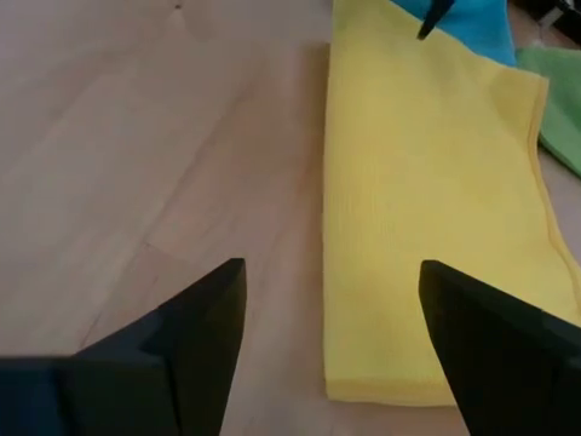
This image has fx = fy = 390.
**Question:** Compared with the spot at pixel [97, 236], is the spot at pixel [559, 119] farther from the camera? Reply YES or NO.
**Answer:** YES.

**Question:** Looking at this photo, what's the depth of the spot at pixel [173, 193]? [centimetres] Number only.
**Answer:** 13.9

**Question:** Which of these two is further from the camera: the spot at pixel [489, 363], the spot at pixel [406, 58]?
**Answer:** spot at pixel [406, 58]

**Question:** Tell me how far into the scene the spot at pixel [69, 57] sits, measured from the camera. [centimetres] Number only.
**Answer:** 14.5

